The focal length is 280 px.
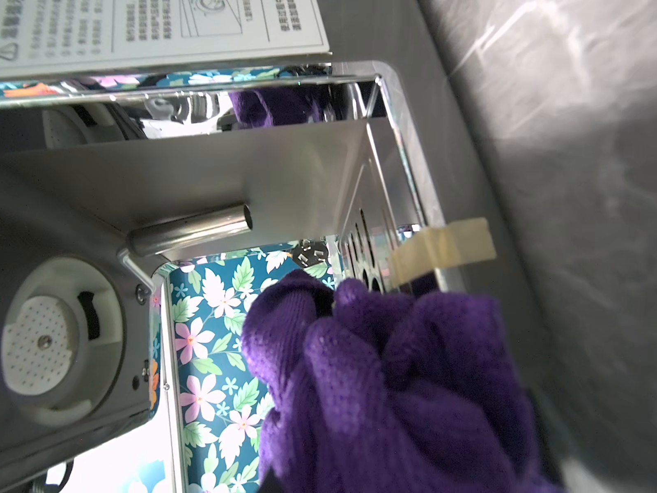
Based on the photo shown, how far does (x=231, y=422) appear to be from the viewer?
0.664 metres

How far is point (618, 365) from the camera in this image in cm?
6.9

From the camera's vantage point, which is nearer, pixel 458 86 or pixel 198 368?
pixel 458 86

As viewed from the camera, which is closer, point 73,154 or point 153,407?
point 73,154

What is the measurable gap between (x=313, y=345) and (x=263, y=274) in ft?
2.151

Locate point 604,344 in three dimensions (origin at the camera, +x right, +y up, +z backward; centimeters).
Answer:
(7.2, -2.4, -7.1)

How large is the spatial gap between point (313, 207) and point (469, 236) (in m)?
0.114

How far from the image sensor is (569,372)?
0.083 m

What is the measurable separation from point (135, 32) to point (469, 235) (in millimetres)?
126

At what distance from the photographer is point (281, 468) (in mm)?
61

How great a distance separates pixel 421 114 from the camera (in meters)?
0.096

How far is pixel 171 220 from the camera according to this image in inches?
6.40

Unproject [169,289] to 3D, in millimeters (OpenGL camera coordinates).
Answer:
(-380, -96, -670)

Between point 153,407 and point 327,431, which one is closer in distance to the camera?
point 327,431

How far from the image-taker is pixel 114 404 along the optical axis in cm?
16.1

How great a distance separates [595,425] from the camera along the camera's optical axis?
0.258 ft

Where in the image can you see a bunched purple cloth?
(393, 384)

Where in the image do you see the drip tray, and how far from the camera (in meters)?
(386,200), 0.105 meters

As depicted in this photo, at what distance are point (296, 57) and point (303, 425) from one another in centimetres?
10.5
